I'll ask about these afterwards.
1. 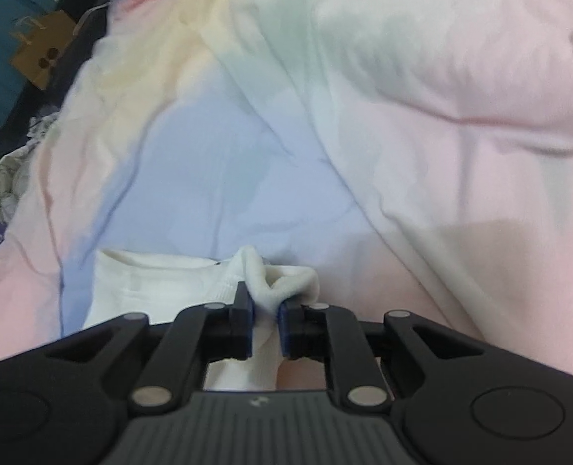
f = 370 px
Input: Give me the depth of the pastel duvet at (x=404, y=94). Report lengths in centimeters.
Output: The pastel duvet at (x=404, y=94) sits 19.3 cm from the camera.
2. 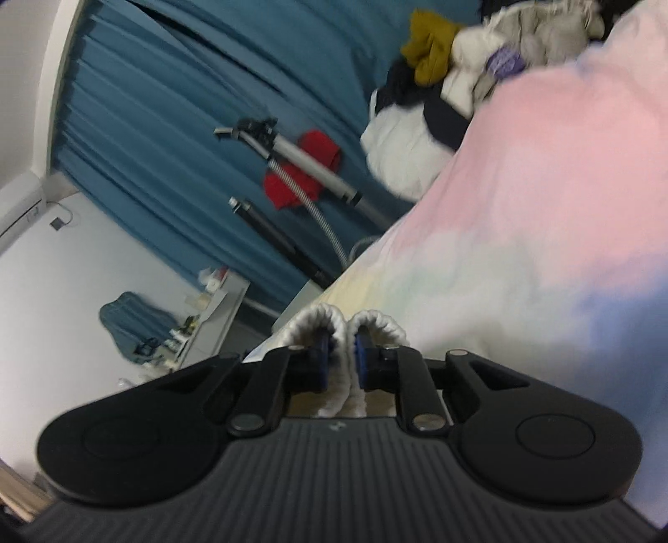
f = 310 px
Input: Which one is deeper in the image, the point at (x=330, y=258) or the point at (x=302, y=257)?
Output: Of the point at (x=302, y=257) and the point at (x=330, y=258), the one with the larger depth is the point at (x=330, y=258).
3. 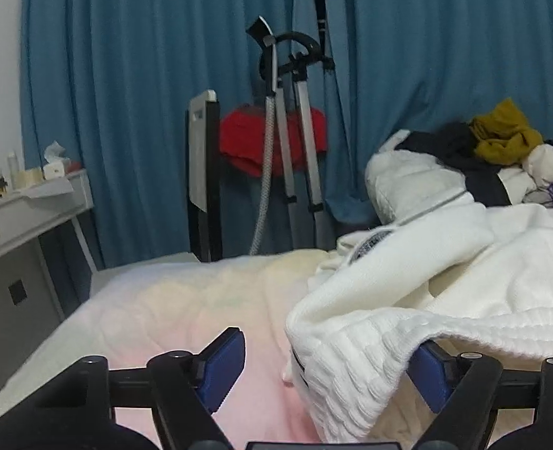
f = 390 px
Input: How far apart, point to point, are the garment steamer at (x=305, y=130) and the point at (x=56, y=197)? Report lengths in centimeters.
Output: distance from the garment steamer at (x=305, y=130) to the point at (x=56, y=197) is roughly 98.3 cm
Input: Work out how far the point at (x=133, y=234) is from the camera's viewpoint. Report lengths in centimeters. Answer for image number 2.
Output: Seen from the camera, the point at (x=133, y=234) lies at a depth of 174.5 cm.
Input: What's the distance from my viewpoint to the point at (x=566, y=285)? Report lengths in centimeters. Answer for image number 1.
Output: The point at (x=566, y=285) is at a depth of 13.0 cm.
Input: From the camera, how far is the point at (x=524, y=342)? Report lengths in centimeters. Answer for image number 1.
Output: The scene depth at the point at (x=524, y=342) is 13.5 cm.
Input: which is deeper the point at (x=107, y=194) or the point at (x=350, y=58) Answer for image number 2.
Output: In terms of distance to the camera, between the point at (x=107, y=194) and the point at (x=350, y=58) the larger belongs to the point at (x=107, y=194).
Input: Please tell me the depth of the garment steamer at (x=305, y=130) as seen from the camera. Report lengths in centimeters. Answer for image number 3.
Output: Measured from the camera, the garment steamer at (x=305, y=130) is 128.4 cm away.
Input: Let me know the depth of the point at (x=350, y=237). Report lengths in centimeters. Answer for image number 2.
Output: From where the picture was taken, the point at (x=350, y=237) is about 164.4 cm away.
